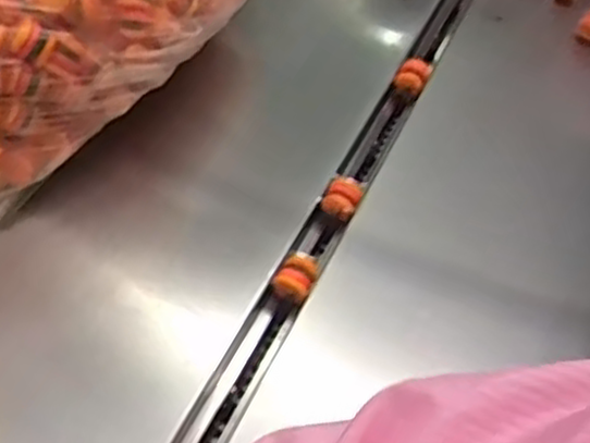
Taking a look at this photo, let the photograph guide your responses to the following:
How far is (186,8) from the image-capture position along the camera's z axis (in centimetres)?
71.4

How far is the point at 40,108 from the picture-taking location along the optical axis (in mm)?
643

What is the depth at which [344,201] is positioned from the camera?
73.3 cm

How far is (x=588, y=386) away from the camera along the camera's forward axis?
1.126 ft

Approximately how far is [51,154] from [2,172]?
0.052 m

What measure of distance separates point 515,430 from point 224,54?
73.7 cm

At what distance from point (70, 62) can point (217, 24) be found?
0.189 metres

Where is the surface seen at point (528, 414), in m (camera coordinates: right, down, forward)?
(0.094, 0.078, 0.343)

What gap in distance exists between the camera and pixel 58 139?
67.8 centimetres

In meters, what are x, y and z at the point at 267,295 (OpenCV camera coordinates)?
(-0.023, 0.061, 0.680)

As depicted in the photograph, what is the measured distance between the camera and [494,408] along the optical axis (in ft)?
1.116

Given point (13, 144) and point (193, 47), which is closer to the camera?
point (13, 144)

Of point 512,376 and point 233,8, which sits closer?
point 512,376

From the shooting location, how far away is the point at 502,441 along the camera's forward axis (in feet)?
1.110

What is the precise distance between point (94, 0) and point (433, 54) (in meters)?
0.546

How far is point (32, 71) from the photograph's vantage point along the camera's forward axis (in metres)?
0.608

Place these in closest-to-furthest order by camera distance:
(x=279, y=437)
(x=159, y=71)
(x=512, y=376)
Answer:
(x=512, y=376) → (x=279, y=437) → (x=159, y=71)

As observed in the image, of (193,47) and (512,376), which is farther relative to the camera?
(193,47)

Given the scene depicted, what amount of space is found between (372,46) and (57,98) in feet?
3.643

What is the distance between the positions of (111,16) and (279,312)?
10.95 inches

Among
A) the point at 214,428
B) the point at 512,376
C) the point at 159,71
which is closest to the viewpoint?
the point at 512,376

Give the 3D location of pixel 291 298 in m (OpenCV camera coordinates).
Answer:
(-0.003, 0.063, 0.678)

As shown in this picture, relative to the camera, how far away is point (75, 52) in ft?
2.064
